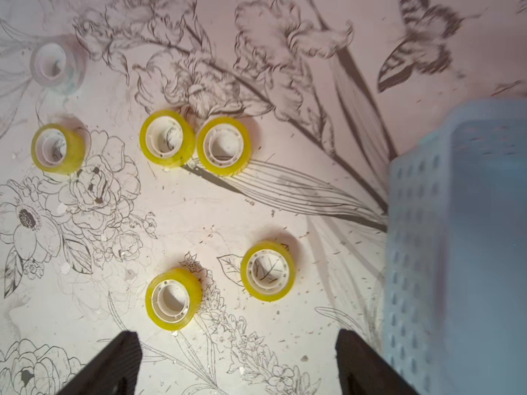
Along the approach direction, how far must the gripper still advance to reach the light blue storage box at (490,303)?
Approx. 86mm.
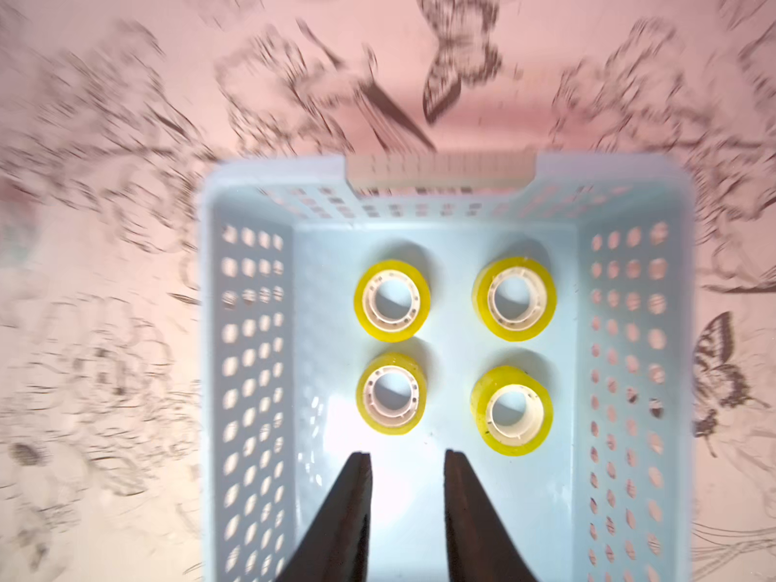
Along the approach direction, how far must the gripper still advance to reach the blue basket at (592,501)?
Approx. 63mm.
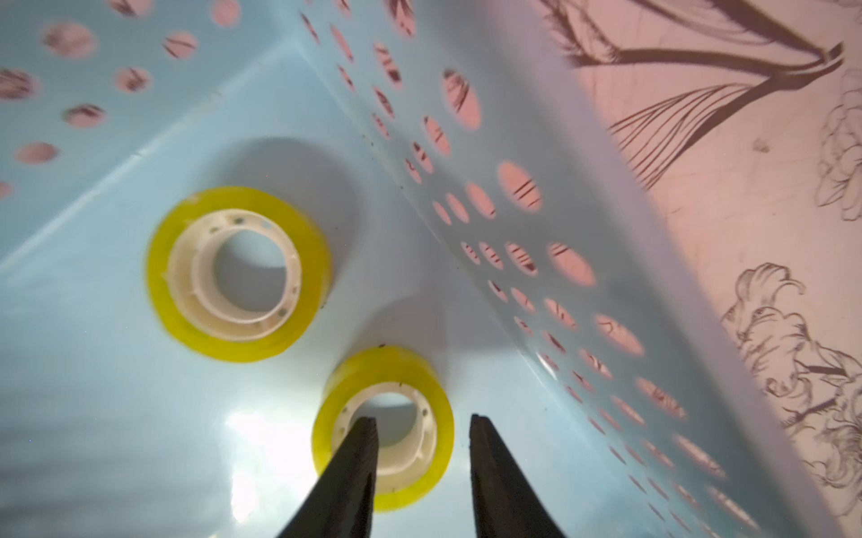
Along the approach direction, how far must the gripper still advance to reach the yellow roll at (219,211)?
Approx. 20mm.
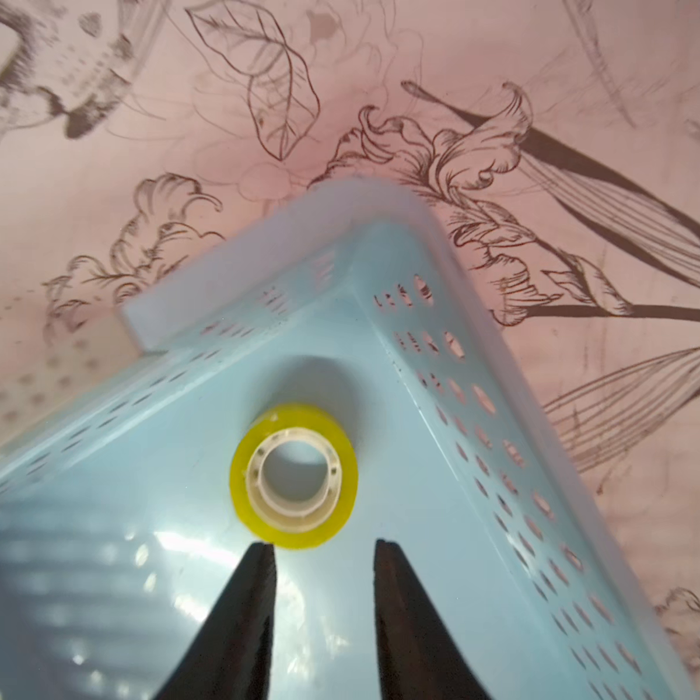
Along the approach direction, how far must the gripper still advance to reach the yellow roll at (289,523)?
Approx. 43mm.
